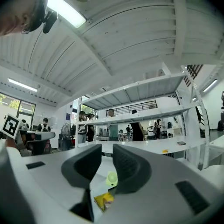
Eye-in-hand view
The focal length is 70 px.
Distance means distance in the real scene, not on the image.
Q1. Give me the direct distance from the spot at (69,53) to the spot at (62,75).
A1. 0.82 metres

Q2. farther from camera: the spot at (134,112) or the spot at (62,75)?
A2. The spot at (134,112)

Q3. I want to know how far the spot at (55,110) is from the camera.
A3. 3.28 metres

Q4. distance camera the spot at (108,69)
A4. 1.61 metres

